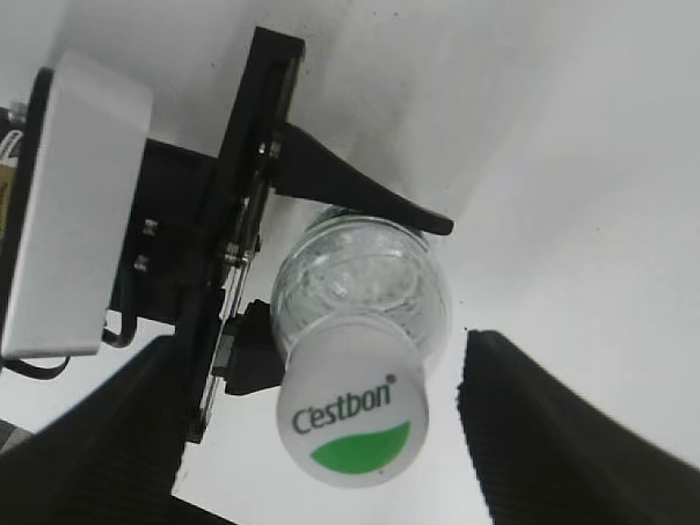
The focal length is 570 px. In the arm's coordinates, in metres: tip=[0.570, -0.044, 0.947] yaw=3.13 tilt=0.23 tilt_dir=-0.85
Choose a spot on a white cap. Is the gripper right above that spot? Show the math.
White cap: at (354, 412)
Spot straight below the gripper: (327, 373)
Error right in the picture ~ 0.006 m
Error up in the picture ~ -0.008 m
Picture right, in the arm's axes = (cos(yaw), sin(yaw)) = (cos(3.13), sin(3.13)) = (-1.000, 0.012)
Picture up, in the arm's axes = (-sin(yaw), cos(yaw)) = (-0.012, -1.000)
Move = error right * picture right + error up * picture up = 0.006 * (-1.000, 0.012) + (-0.008) * (-0.012, -1.000) = (-0.006, 0.008) m
New position = tip + move = (0.570, -0.044) + (-0.006, 0.008) = (0.564, -0.036) m
Length of the move = sqrt((-0.006)**2 + 0.008**2) = 0.010 m
Lined up (within 0.02 m)? 0.010 < 0.02, so yes
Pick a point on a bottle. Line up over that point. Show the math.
Bottle: at (371, 329)
Spot straight below the gripper: (327, 373)
Error right in the picture ~ 0.009 m
Error up in the picture ~ 0.007 m
Picture right, in the arm's axes = (cos(yaw), sin(yaw)) = (cos(3.13), sin(3.13)) = (-1.000, 0.012)
Picture up, in the arm's axes = (-sin(yaw), cos(yaw)) = (-0.012, -1.000)
Move = error right * picture right + error up * picture up = 0.009 * (-1.000, 0.012) + 0.007 * (-0.012, -1.000) = (-0.009, -0.007) m
New position = tip + move = (0.570, -0.044) + (-0.009, -0.007) = (0.561, -0.051) m
Length of the move = sqrt((-0.009)**2 + (-0.007)**2) = 0.011 m
Lined up to begin with (within 0.02 m)? 0.011 < 0.02, so yes
